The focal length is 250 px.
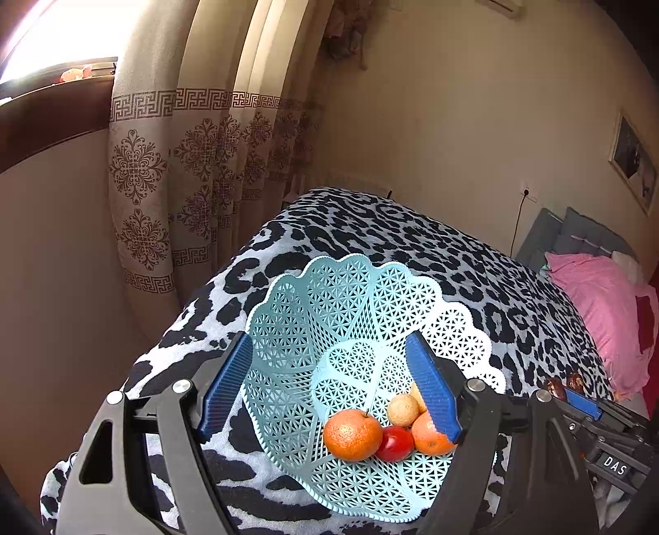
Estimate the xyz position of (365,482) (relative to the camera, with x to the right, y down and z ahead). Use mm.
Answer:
(25, 138, 120)

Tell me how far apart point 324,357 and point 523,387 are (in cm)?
26.7

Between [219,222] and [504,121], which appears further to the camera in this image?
[504,121]

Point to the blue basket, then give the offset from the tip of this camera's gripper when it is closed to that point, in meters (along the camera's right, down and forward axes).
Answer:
(297, 329), offset (-0.024, 0.013, 0.070)

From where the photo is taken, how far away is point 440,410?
71mm

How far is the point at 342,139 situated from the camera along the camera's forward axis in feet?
4.947

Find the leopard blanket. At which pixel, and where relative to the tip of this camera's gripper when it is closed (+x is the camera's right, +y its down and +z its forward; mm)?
[412,243], offset (147, -81, 289)

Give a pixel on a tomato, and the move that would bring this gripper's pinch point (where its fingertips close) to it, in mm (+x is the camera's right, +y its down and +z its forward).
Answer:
(395, 444), offset (48, 86, 11)

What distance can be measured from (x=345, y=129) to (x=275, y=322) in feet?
5.273

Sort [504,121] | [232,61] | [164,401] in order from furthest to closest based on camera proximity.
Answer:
[504,121]
[232,61]
[164,401]

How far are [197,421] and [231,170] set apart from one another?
776 millimetres

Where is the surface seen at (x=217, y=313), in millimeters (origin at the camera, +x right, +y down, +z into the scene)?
(-95, 38, 204)

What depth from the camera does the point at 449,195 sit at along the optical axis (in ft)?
4.975

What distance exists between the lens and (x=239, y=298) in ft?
0.734

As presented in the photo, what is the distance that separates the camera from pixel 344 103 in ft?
4.493

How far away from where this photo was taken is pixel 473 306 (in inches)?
12.53

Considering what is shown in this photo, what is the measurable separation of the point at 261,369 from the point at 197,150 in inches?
20.55

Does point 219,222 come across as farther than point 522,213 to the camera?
No

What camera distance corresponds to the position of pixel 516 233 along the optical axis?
4.874ft

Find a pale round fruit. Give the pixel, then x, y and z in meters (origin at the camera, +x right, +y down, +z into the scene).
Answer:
[403,409], at (0.058, 0.106, 0.165)

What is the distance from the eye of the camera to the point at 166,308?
55.3 centimetres
